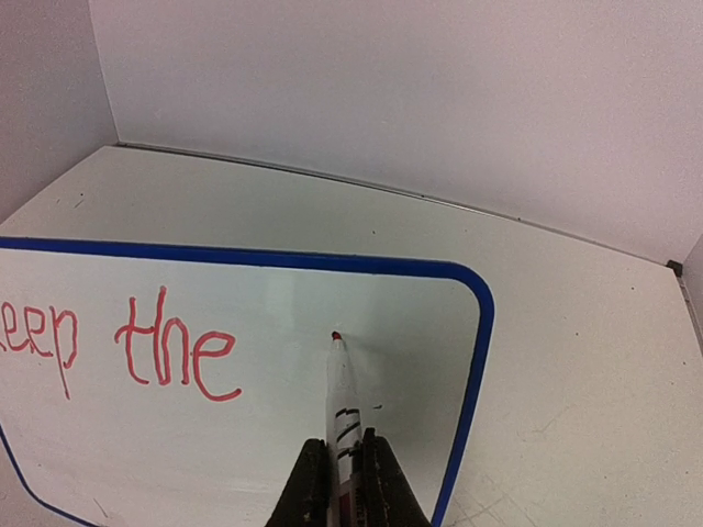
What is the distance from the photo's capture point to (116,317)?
14.6cm

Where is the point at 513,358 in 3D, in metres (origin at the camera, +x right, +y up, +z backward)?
(0.167, -0.090, -0.338)

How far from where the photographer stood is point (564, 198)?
0.483 meters

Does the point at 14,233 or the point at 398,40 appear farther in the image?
the point at 14,233

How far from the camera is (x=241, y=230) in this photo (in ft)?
1.554

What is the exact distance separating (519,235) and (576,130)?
0.167 m

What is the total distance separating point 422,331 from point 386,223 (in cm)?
35.6

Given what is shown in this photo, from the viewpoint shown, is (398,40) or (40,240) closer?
(40,240)

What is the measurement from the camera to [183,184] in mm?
557

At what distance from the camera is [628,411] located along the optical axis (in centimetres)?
28.4

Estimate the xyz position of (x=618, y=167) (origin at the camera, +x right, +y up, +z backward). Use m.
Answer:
(0.380, 0.137, -0.415)

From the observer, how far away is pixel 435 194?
0.567 m

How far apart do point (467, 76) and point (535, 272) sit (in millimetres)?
265

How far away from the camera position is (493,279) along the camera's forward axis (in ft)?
1.371

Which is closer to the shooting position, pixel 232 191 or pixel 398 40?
pixel 398 40

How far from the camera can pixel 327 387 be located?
14.7cm

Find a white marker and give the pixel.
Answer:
(343, 412)

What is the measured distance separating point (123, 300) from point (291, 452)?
0.102m
